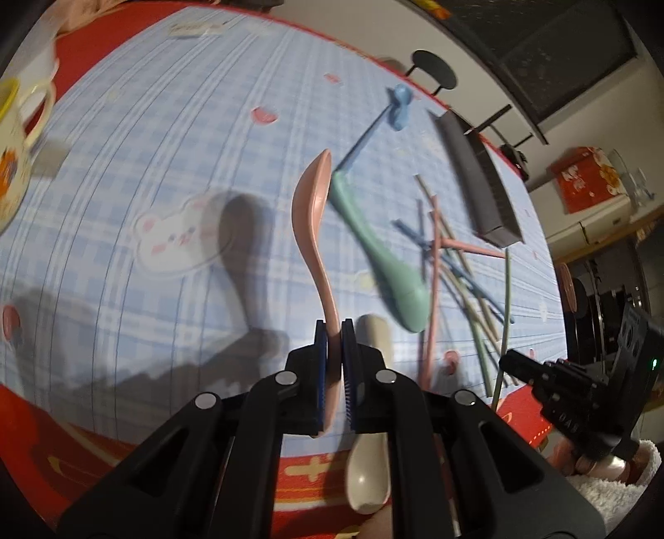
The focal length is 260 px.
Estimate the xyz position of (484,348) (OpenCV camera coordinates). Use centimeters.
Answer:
(17.5, 9.4, 24.6)

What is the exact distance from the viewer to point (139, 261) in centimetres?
12.0

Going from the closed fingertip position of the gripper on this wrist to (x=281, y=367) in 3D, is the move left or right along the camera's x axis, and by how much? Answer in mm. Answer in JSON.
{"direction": "left", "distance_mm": 30}

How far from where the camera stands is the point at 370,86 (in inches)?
13.13

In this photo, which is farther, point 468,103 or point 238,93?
point 468,103

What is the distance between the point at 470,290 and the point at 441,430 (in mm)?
242

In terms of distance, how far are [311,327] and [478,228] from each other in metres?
0.297

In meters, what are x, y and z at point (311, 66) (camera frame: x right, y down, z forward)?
(-0.029, -0.281, 0.279)

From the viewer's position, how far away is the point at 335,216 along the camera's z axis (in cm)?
20.2

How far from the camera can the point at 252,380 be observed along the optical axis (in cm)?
13.2

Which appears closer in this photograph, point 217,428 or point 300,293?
point 217,428

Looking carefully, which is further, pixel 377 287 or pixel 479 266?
pixel 479 266

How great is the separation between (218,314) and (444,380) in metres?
0.196

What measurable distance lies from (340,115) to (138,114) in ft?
0.712

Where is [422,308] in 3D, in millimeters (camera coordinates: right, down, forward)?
(72, 34, 195)

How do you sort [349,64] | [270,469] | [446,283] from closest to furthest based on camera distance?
[270,469] → [446,283] → [349,64]

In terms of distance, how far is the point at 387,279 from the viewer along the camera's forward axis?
7.73 inches

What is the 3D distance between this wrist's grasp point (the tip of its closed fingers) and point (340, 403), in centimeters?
6.2

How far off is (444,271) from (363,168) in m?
0.134

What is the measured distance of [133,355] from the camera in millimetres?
102

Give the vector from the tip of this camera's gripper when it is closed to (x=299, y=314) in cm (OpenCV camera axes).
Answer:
(-2.1, -0.4, 3.0)

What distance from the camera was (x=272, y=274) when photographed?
161 millimetres

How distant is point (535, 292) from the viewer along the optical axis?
1.297ft

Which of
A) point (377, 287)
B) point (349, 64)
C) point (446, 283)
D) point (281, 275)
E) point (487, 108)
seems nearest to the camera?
point (281, 275)

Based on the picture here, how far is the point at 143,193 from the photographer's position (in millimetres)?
132

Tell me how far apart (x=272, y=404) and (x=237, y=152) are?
7.12 inches

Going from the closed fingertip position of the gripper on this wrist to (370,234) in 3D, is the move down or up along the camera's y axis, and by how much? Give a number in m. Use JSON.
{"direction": "up", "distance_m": 0.061}
